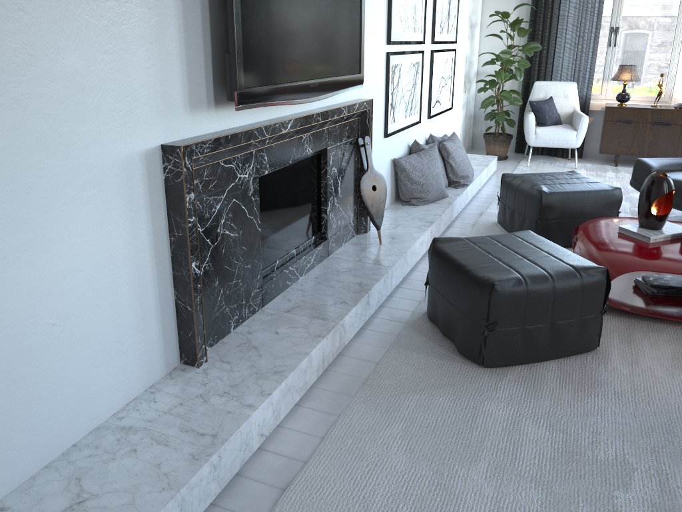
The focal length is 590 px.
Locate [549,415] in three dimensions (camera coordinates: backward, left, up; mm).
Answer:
(-2033, -717, -629)

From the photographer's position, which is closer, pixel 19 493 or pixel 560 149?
pixel 19 493

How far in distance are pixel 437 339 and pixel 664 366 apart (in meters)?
0.89

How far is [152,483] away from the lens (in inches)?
59.1

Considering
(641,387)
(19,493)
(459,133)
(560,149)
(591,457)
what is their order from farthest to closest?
(560,149) > (459,133) > (641,387) > (591,457) > (19,493)

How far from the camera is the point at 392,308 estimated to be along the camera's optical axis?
2845 millimetres

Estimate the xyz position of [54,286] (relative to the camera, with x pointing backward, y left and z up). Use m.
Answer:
(-1.52, 0.73, -0.14)

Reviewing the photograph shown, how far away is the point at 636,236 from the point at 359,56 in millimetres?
1625

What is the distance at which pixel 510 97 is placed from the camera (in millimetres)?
5888

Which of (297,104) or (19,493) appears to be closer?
(19,493)

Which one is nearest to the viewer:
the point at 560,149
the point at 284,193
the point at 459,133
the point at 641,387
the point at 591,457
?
the point at 591,457

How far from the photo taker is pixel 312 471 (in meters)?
1.76

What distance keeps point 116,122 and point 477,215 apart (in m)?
3.20

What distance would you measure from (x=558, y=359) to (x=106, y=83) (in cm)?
194

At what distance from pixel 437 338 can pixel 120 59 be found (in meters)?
1.67

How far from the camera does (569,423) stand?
1.99 metres

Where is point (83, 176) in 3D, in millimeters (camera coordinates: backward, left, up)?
(-1557, 679, 148)

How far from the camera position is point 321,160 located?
9.58ft

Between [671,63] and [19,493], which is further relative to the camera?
[671,63]

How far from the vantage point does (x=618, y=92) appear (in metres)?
6.30

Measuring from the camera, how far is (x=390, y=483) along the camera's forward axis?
172 cm

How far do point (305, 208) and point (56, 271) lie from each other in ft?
4.81

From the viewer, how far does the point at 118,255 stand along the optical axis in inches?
67.5
